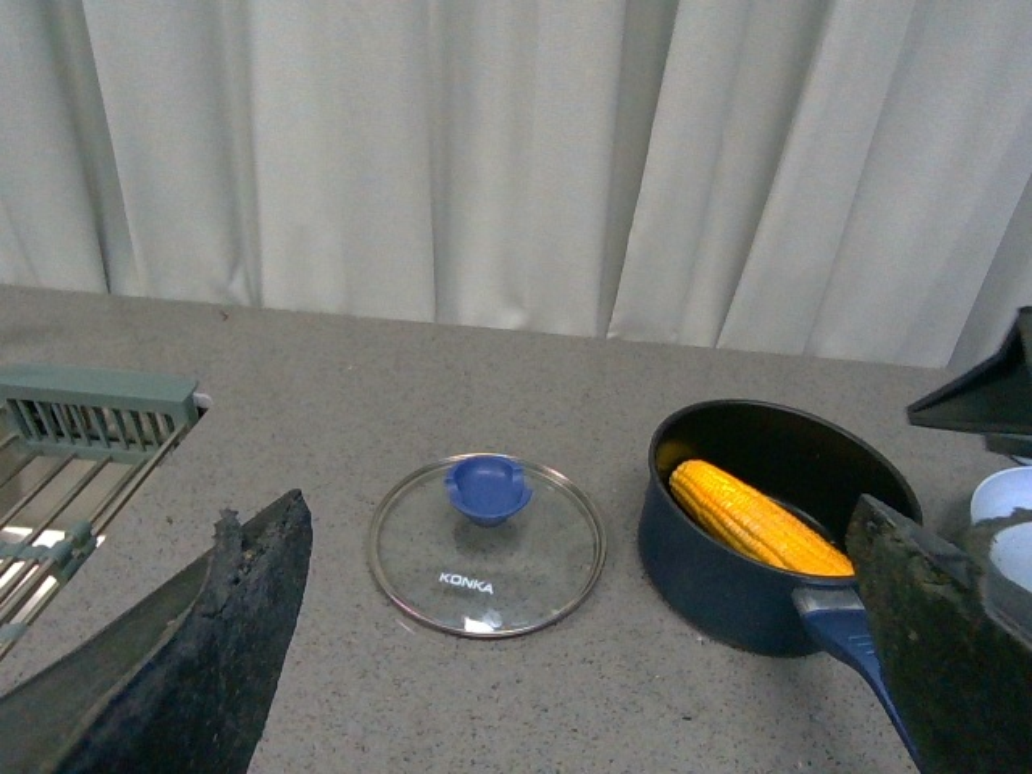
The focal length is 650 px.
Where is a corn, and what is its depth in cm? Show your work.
Pixel: (729, 508)
Edge pixels: (673, 476), (837, 575)
Apparent size = sqrt((837 - 673)^2 + (575 - 476)^2) = 192 px
Physical size ≈ 12.8 cm
Depth = focal length * physical size / apparent size = 650 * 12.8 / 192 = 43.3 cm
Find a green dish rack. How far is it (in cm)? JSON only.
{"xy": [91, 431], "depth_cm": 62.3}
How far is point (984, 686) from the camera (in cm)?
7.3
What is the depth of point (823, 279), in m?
0.671
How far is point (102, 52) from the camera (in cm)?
59.0
